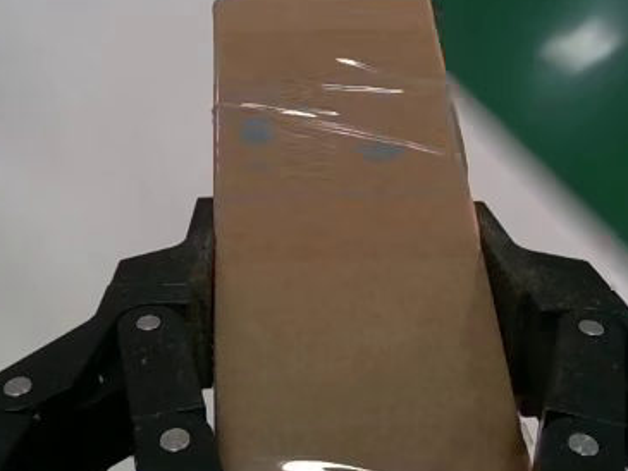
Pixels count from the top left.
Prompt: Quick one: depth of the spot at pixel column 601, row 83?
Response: 0.708 m

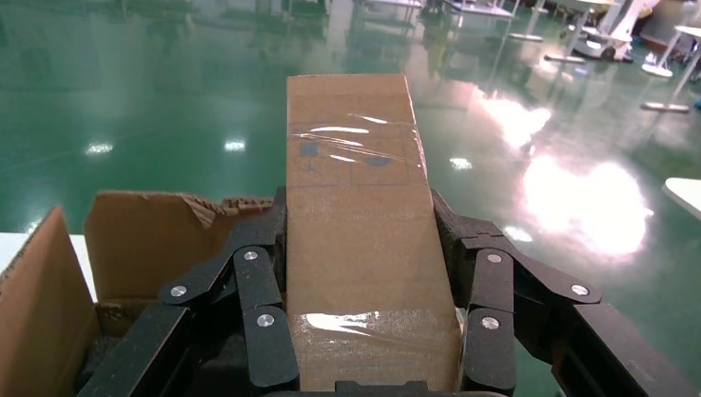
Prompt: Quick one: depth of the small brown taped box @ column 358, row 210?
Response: 0.145 m

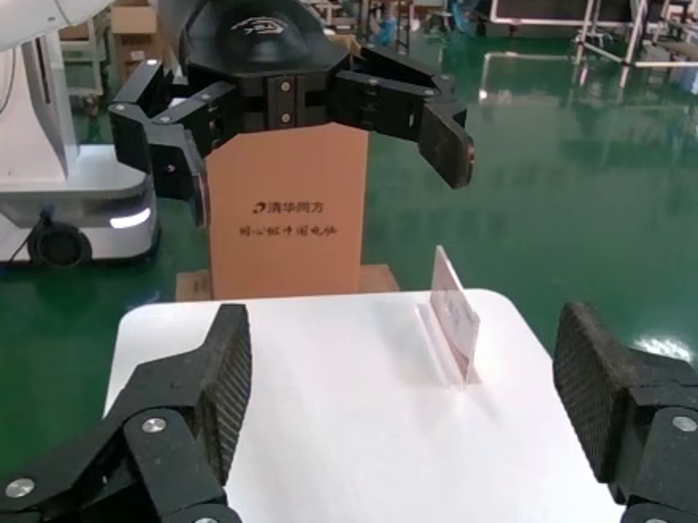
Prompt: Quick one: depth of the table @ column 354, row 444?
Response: 0.804 m

